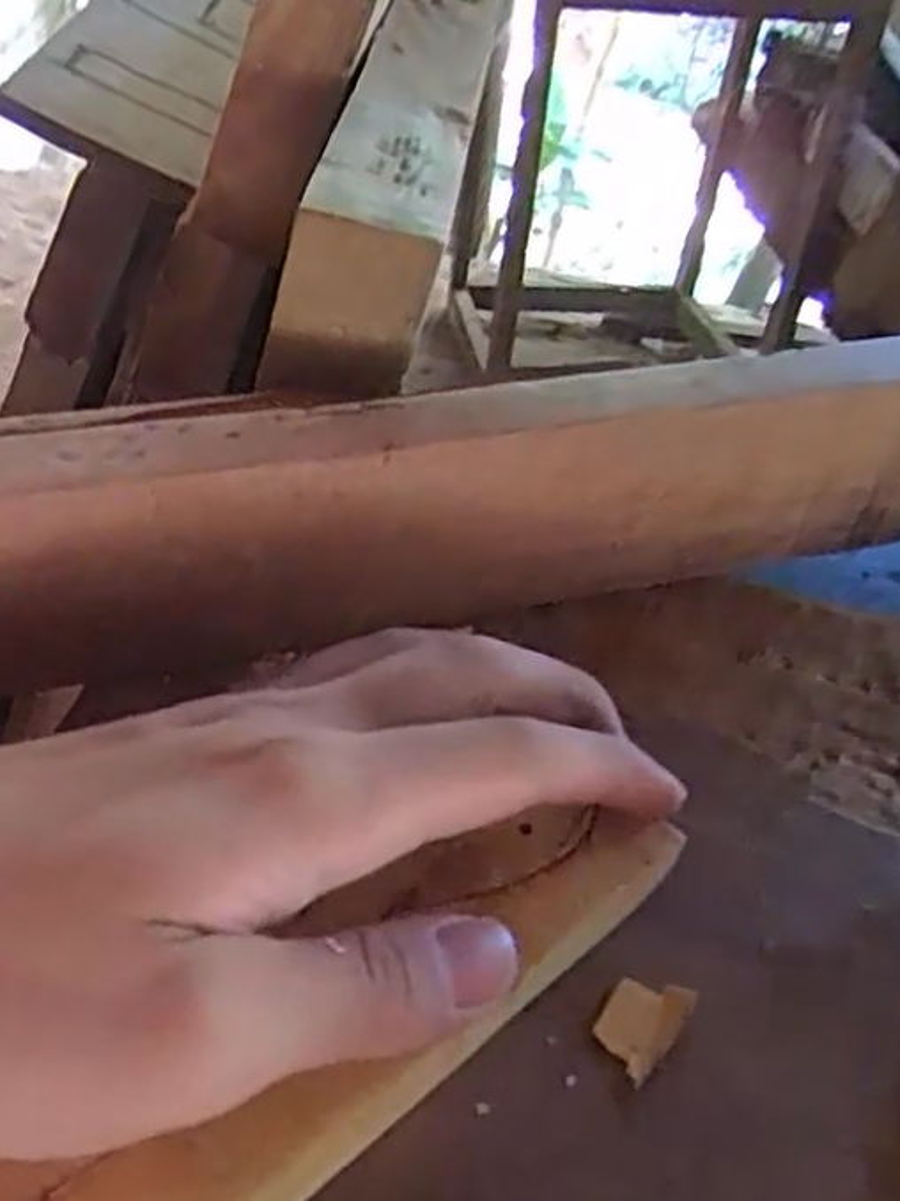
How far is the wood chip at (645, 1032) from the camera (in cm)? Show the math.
Edges: (690, 989), (634, 1087)
True size ≈ 2.1 cm
Apparent size = √((690 - 634)² + (1087 - 989)²) = 113 px
Focal length ≈ 1140 px
Distance from the camera = focal length × true size / apparent size = 1140 × 2.1 / 113 = 21.2 cm
